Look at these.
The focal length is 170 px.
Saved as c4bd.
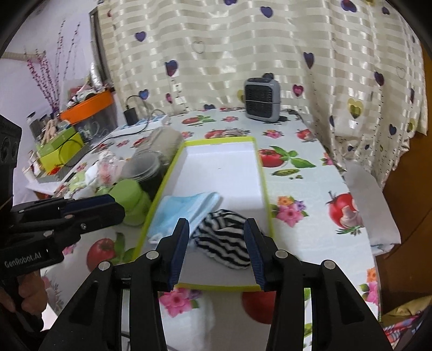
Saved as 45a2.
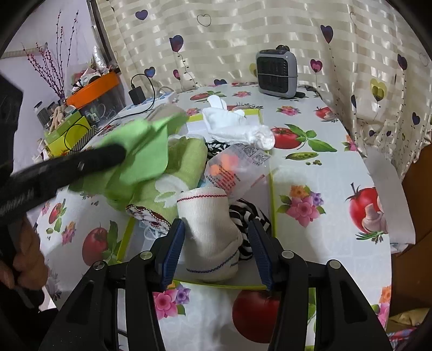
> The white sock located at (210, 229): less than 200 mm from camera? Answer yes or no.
yes
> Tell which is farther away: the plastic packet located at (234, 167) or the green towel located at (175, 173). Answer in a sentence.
The plastic packet, it's more distant.
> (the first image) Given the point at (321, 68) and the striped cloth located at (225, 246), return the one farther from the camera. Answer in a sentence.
My answer is the point at (321, 68).
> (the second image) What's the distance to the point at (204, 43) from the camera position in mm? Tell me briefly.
Close to 410 mm.
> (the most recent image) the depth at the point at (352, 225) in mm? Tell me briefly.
Depth: 135 mm.
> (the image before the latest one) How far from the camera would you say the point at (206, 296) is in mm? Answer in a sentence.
I'd say 147 mm.
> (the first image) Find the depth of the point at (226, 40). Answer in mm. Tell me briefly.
About 426 mm.
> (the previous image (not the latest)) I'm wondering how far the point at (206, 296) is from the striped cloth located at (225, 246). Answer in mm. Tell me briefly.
61 mm or so.
